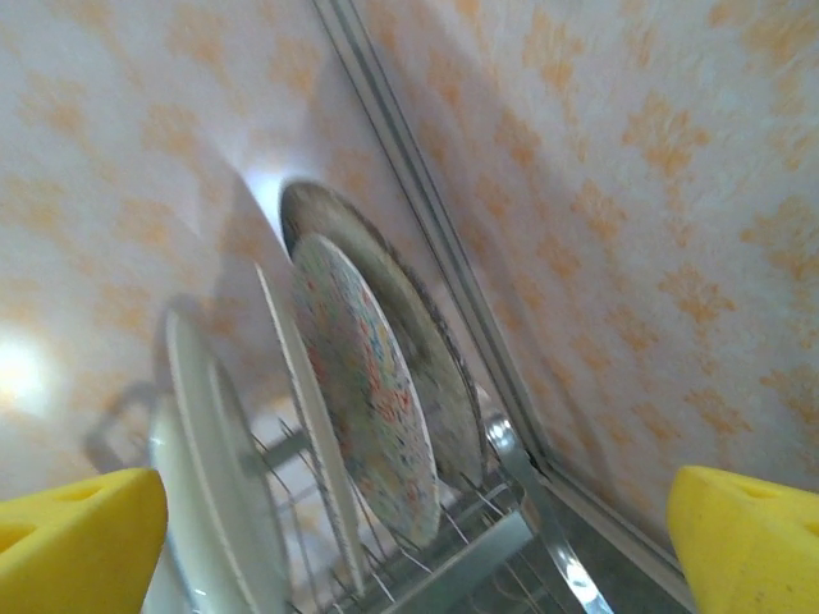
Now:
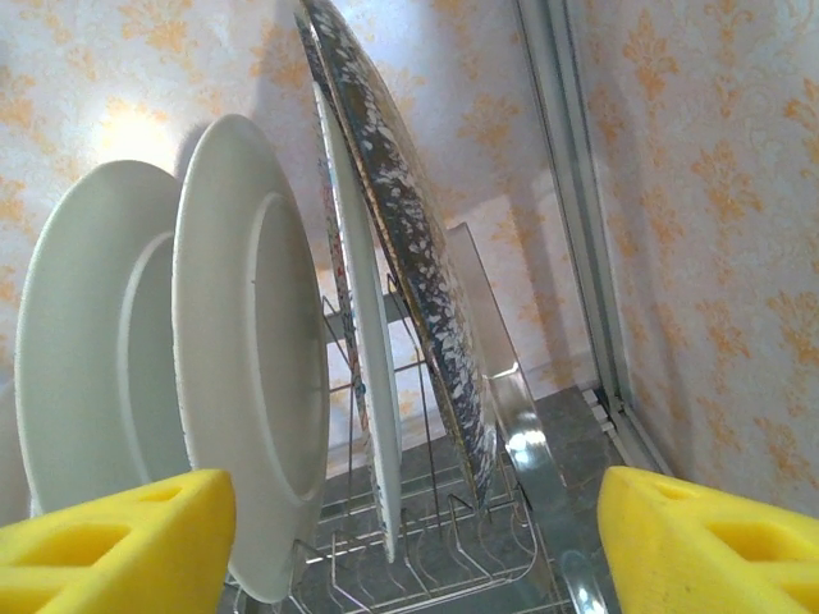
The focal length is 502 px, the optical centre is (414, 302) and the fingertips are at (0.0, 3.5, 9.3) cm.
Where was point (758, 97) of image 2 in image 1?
[556, 205]
